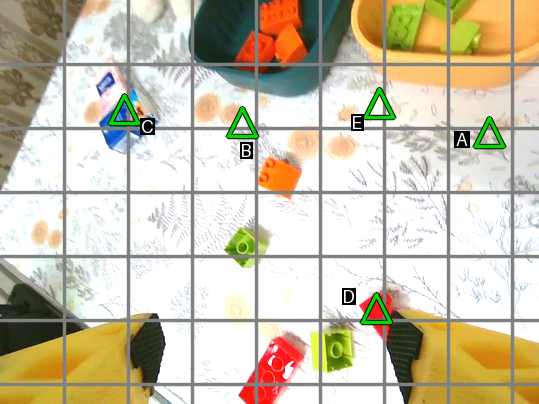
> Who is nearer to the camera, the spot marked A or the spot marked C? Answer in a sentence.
The spot marked A is nearer the lens.
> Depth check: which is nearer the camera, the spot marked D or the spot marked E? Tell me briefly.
The spot marked D, by the look of it.
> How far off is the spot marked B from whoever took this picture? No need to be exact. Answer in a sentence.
I'd estimate 40 cm.
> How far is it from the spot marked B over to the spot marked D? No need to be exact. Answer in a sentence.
I get 25 cm.
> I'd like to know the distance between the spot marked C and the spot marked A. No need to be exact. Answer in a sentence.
I get 43 cm.
